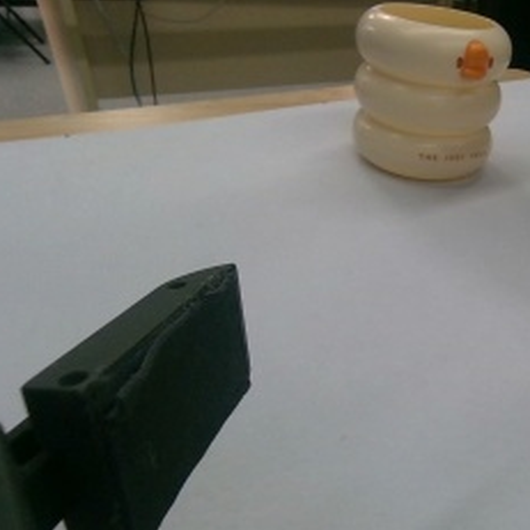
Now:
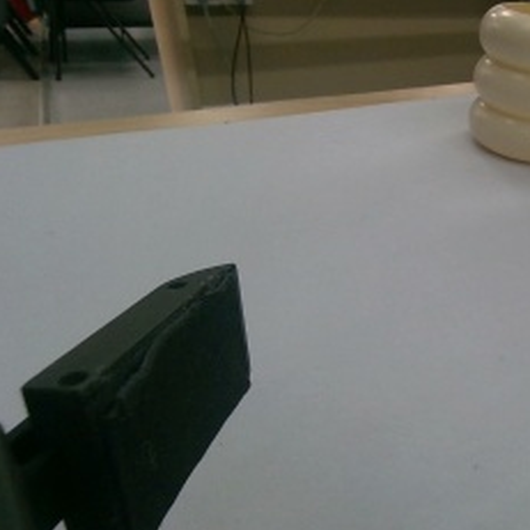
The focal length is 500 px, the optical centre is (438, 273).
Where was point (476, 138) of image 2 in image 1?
[361, 154]
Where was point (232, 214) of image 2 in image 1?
[48, 258]
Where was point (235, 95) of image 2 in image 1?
[135, 88]
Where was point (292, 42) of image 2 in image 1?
[199, 31]
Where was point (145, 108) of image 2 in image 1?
[38, 100]
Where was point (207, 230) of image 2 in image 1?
[7, 282]
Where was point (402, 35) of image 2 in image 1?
[320, 25]
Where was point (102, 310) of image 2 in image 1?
out of view
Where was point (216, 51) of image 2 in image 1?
[111, 39]
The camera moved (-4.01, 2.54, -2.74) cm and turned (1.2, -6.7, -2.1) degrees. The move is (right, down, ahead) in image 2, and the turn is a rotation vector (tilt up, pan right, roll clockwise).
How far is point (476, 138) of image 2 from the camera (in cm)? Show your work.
Same point in image 1: (361, 154)
Lens distortion: small
Corrected for the turn = (361, 154) rotated by (-1.2, 6.7, 2.1) degrees = (424, 165)
Disparity in x = 424 - 476 = -52 px
Pixels from centre = 424 - 438 = -14 px
Depth = (focal length * move right - pixels from centre * move ahead) / disparity = (500 * (-4.01) - (-14) * (-2.74)) / (-52) = (-2005 - 38.36) / (-52) = -2043.36 / (-52) = 39.3 cm
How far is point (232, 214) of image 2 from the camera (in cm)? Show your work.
Same point in image 1: (48, 258)
Lens distortion: small
Corrected for the turn = (48, 258) rotated by (-1.2, 6.7, 2.1) degrees = (135, 257)
Disparity in x = 135 - 232 = -97 px
Pixels from centre = 135 - 438 = -303 px
Depth = (focal length * move right - pixels from centre * move ahead) / disparity = (500 * (-4.01) - (-303) * (-2.74)) / (-97) = (-2005 - 830.22) / (-97) = -2835.22 / (-97) = 29.2 cm
